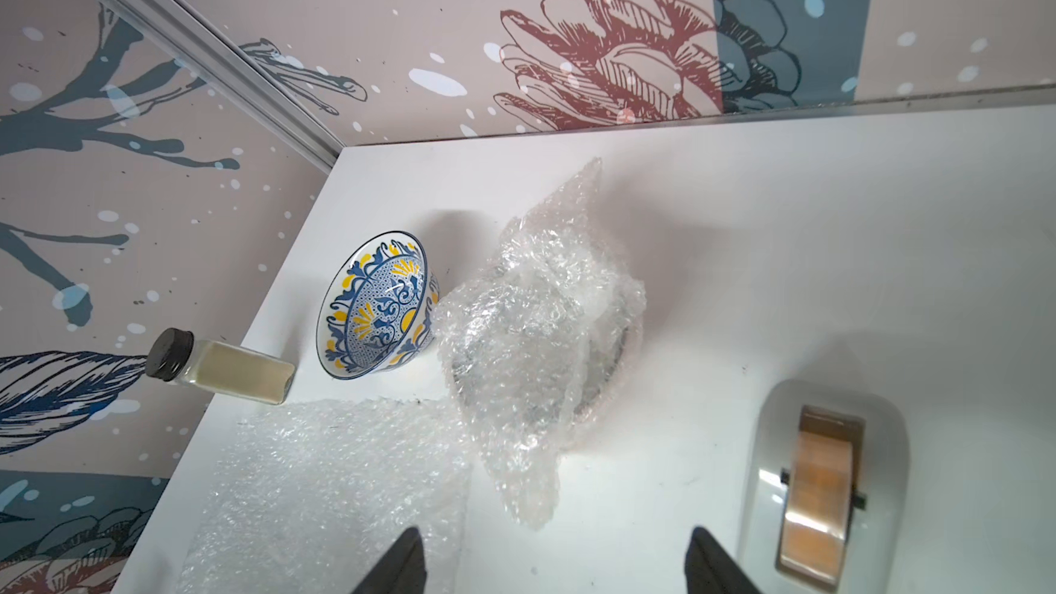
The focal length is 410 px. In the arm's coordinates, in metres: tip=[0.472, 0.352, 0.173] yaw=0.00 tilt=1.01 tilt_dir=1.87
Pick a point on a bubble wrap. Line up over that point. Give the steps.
Bubble wrap: at (540, 329)
Spot straight below the gripper: (677, 547)
Offset right in the picture ≈ -0.051 m
Offset up in the picture ≈ 0.101 m
Picture right, in the arm's axes = (cos(yaw), sin(yaw)) = (cos(0.00), sin(0.00)) = (1.000, 0.000)
Picture up, in the arm's axes = (-sin(yaw), cos(yaw)) = (0.000, 1.000)
Move = offset right · picture right + offset up · picture up = -0.051 · (1.000, 0.000) + 0.101 · (0.000, 1.000) = (-0.051, 0.101) m
Target = tip + move = (0.472, 0.352) + (-0.051, 0.101) = (0.421, 0.453) m
Distance to move = √((-0.051)² + 0.101²) = 0.113 m
Already lined up (within 0.02 m)? 0.113 ≥ 0.02, so no
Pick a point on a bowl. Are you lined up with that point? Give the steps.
Bowl: at (374, 324)
Spot straight below the gripper: (677, 547)
Offset right in the picture ≈ -0.248 m
Offset up in the picture ≈ 0.167 m
Picture right, in the arm's axes = (cos(yaw), sin(yaw)) = (cos(0.00), sin(0.00)) = (1.000, 0.000)
Picture up, in the arm's axes = (-sin(yaw), cos(yaw)) = (0.000, 1.000)
Move = offset right · picture right + offset up · picture up = -0.248 · (1.000, 0.000) + 0.167 · (0.000, 1.000) = (-0.248, 0.167) m
Target = tip + move = (0.472, 0.352) + (-0.248, 0.167) = (0.224, 0.519) m
Distance to move = √((-0.248)² + 0.167²) = 0.299 m
Lined up (within 0.02 m)? 0.299 ≥ 0.02, so no
